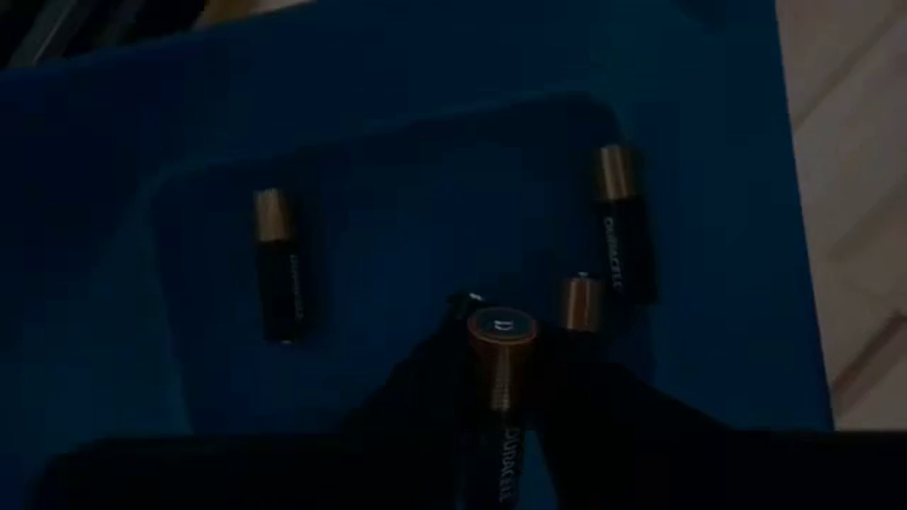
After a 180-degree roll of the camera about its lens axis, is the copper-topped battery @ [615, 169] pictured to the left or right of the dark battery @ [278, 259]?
left
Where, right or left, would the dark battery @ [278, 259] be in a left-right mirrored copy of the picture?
right
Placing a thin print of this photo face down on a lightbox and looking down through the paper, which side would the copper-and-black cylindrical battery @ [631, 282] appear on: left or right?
left
